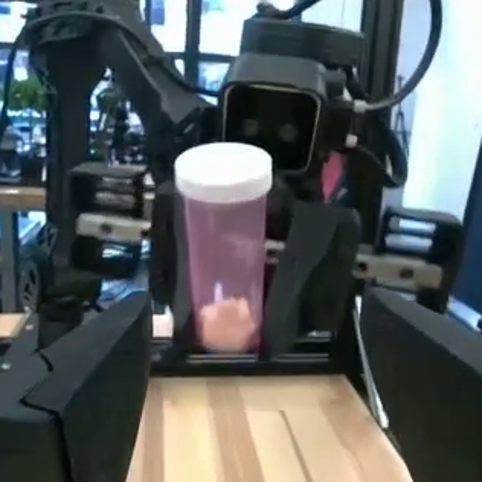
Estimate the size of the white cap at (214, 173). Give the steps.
Real span ≈ 2.6 cm
Edge pixels: (176, 173), (272, 173)
Apparent span = 272 − 176 = 96 px
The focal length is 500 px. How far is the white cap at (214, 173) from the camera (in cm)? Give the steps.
Depth = focal length × real span / apparent span = 500 × 2.6 / 96 = 13.5 cm
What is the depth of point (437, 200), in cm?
373.9
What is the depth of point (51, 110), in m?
0.504
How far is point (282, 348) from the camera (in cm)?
16.6
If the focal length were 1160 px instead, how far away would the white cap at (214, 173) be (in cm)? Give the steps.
Depth = focal length × real span / apparent span = 1160 × 2.6 / 96 = 31.4 cm
